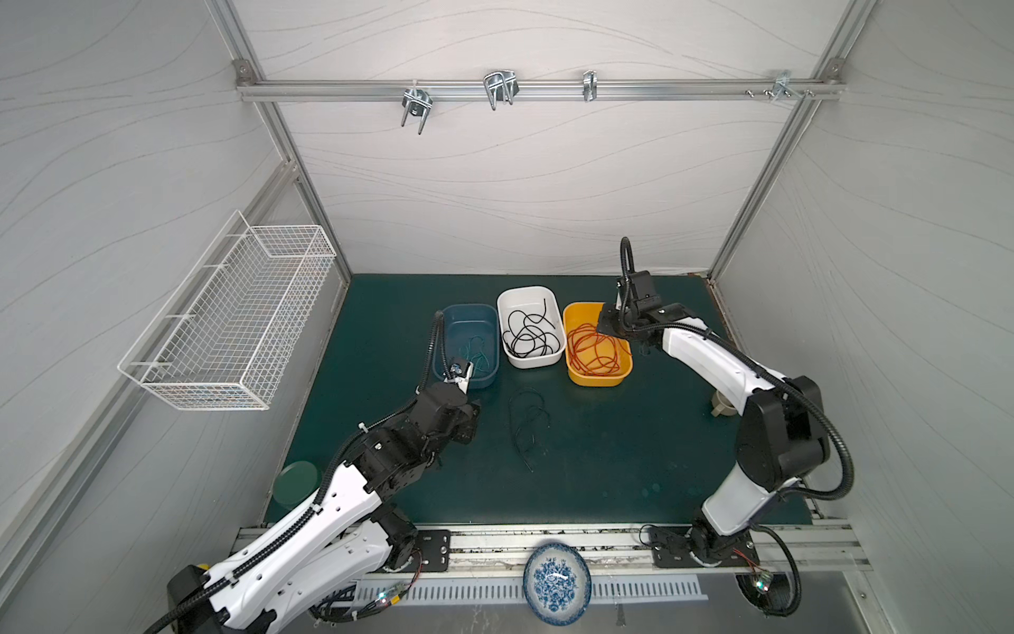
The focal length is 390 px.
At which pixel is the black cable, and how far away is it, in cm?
(519, 438), 90.0 cm
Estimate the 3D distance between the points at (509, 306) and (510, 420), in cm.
33.1
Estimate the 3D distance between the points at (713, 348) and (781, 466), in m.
0.168
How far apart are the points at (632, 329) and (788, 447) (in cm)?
27.6
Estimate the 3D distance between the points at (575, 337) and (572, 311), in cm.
7.2
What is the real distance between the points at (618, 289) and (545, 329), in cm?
39.9
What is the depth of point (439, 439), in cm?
56.0
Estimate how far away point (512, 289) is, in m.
1.093
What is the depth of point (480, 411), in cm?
71.4
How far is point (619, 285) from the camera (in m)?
0.723
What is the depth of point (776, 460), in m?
0.473
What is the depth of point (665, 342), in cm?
62.2
